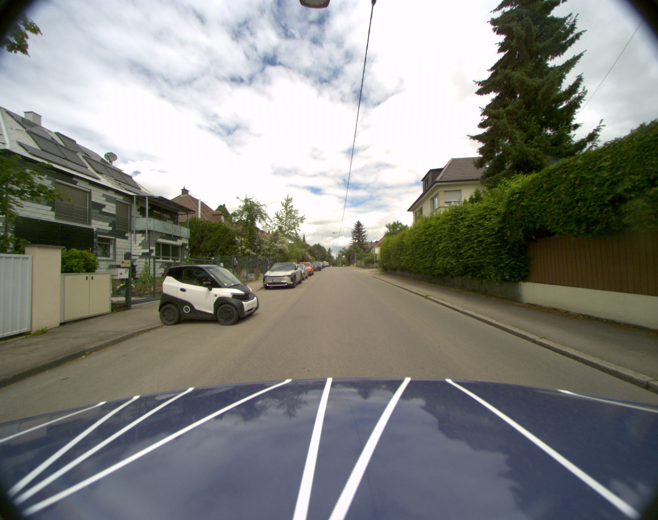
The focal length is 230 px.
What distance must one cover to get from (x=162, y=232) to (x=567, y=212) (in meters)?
22.9

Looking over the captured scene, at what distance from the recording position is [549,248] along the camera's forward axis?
19.5 ft

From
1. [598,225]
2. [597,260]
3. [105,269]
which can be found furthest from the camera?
[105,269]

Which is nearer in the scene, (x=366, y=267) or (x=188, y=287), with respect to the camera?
(x=188, y=287)

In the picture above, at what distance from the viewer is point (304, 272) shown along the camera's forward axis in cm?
1969

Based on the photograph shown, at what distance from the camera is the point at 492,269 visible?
7.51m

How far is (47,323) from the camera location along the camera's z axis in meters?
5.19

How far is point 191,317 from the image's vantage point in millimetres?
5805

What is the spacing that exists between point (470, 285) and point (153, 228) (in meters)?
21.1

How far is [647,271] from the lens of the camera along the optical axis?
409 centimetres

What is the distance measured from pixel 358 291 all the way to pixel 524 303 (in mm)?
7309

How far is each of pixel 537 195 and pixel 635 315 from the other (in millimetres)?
2886

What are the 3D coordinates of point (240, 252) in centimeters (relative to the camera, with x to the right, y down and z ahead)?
(-986, -111, 2533)

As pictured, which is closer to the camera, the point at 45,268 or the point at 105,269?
the point at 45,268

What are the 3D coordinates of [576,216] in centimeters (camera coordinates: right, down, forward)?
(489, -92, 459)

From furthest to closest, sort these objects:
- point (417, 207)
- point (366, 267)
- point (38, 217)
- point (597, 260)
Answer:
point (366, 267) > point (417, 207) > point (38, 217) > point (597, 260)

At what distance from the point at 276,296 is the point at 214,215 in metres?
27.9

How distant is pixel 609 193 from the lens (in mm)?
3949

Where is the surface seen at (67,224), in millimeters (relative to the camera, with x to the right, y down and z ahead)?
(-15000, -2161, 13211)

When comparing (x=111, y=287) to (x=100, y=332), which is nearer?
(x=100, y=332)

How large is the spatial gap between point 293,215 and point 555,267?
31557mm

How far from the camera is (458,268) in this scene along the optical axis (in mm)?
9196

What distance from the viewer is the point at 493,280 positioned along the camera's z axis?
7226 millimetres
